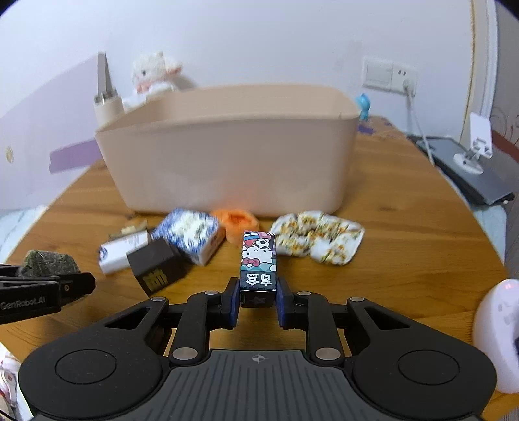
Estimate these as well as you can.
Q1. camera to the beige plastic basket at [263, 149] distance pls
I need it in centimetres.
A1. 19.7cm

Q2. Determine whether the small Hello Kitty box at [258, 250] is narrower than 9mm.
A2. no

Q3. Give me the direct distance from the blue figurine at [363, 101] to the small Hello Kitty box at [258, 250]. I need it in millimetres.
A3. 562mm

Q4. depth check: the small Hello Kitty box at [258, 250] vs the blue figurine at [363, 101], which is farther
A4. the blue figurine

